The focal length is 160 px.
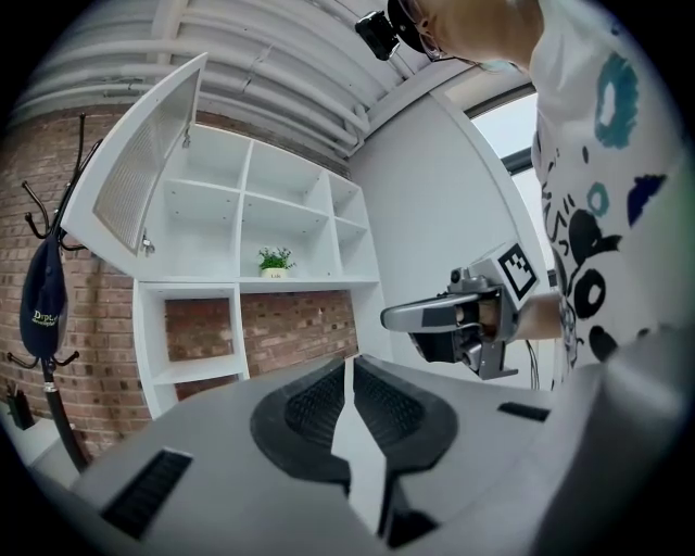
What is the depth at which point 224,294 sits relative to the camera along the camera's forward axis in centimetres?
51.8

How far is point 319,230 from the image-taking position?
0.819 metres

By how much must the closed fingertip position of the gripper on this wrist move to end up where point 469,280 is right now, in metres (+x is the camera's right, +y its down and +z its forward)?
(0.144, -0.049, 0.069)

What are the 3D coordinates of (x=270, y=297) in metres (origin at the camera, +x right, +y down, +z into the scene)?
(-0.389, 0.099, 0.781)

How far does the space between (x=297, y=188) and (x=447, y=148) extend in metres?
1.092

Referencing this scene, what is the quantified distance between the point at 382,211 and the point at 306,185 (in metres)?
0.665

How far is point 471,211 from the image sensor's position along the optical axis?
2.713 feet

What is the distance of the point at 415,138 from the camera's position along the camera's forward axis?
1048 millimetres

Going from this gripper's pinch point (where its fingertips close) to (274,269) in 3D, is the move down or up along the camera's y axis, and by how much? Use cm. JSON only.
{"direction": "up", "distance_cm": 8.5}

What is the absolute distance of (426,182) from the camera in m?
1.026

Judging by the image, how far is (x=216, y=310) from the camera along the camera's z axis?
1.948ft

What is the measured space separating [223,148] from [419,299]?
1.418m

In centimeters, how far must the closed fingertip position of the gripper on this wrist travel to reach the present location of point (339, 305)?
97.8

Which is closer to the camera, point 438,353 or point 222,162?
point 438,353

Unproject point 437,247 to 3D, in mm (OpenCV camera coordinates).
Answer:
(588, -201, 998)

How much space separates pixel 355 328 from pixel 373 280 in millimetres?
369

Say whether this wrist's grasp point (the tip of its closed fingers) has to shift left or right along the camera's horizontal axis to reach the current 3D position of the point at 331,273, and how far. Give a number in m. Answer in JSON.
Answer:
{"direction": "left", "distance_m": 0.083}

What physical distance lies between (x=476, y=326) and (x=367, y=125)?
1618 millimetres

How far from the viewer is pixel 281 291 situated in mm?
775

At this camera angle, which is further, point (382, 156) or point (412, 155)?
point (382, 156)

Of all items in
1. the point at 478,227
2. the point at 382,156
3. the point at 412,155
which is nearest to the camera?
the point at 478,227

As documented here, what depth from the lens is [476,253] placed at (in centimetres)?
82.6

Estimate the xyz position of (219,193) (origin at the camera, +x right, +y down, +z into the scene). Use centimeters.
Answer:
(-44.7, -29.2, 45.1)

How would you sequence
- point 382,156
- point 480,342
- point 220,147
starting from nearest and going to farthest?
point 480,342, point 220,147, point 382,156

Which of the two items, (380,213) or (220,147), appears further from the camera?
(380,213)

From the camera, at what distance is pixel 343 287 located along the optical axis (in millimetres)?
924

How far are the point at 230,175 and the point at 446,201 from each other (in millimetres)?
1296
